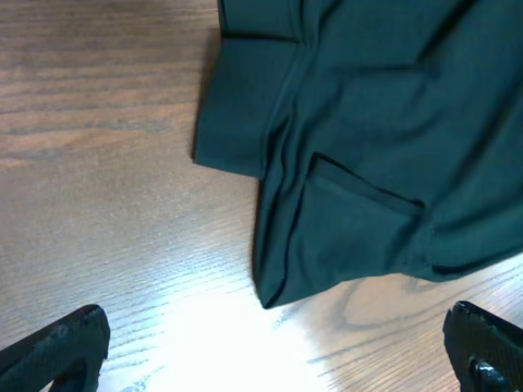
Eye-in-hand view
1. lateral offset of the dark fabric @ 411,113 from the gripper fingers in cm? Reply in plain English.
14.5 centimetres right, more or less.
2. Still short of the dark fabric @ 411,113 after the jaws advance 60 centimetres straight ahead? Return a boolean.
false
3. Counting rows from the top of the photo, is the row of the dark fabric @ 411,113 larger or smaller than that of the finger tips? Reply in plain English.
The row number is smaller for the dark fabric @ 411,113.
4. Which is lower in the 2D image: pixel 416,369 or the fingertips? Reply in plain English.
In the 2D image, pixel 416,369 appears lower than the fingertips.
